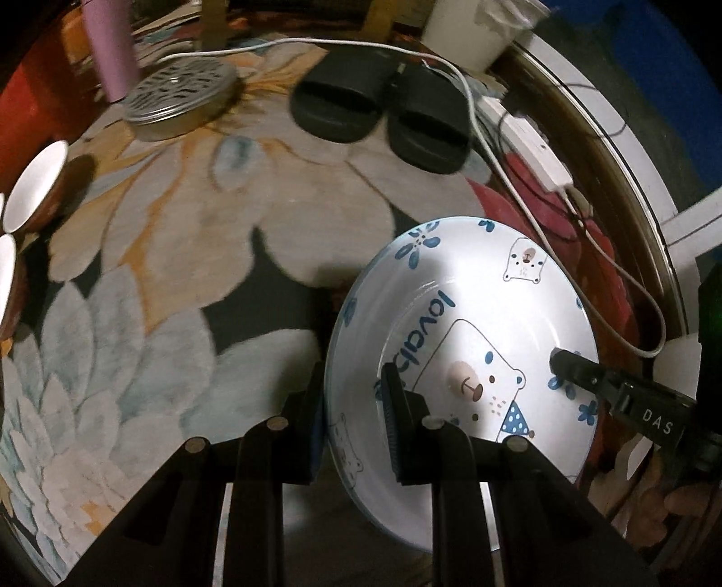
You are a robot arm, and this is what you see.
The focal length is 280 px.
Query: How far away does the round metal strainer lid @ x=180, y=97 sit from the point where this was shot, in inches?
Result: 6.8 inches
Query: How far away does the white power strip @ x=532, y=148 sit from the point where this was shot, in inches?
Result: 11.8 inches
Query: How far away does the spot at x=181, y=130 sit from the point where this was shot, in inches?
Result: 7.7 inches
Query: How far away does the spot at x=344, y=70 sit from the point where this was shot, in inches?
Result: 8.4 inches
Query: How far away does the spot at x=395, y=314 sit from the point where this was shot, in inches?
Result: 5.4 inches
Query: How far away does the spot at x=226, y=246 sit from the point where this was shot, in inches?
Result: 7.3 inches
